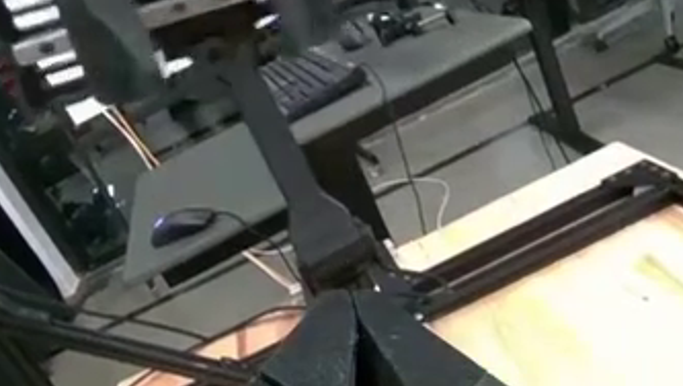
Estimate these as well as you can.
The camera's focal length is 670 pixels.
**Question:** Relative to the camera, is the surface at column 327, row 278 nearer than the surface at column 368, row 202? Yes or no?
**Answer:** yes

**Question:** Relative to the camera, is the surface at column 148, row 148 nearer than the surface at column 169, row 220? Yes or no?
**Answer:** no

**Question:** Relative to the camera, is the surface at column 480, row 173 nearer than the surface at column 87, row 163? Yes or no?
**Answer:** yes

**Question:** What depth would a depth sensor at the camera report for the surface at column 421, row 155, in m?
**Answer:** about 3.32m

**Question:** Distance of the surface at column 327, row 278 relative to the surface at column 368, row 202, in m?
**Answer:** about 0.40m

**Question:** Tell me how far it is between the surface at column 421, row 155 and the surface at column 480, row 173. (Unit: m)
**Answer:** about 0.47m

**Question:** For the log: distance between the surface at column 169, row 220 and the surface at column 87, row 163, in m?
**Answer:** about 2.53m

